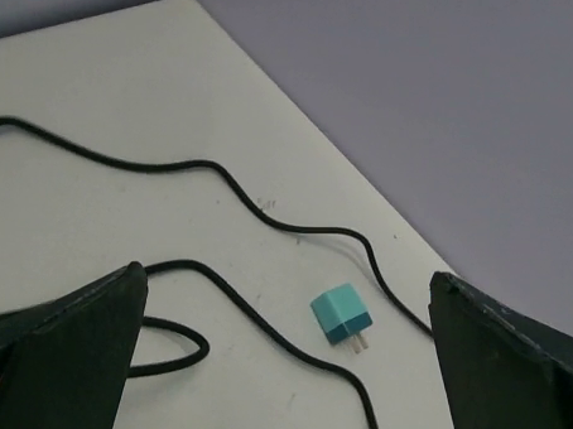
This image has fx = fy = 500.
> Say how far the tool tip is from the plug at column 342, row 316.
293mm
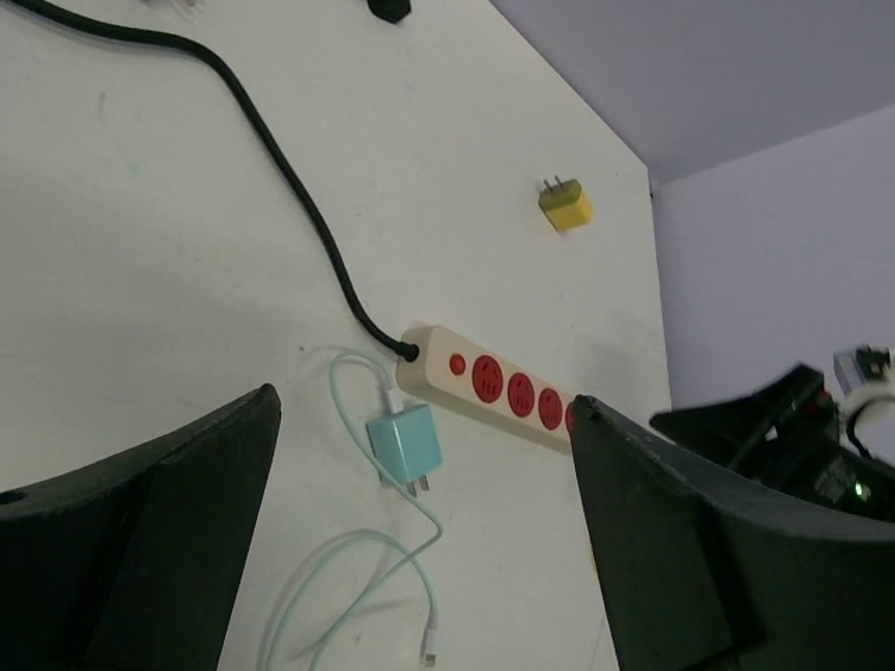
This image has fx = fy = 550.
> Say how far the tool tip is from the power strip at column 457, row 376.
245mm
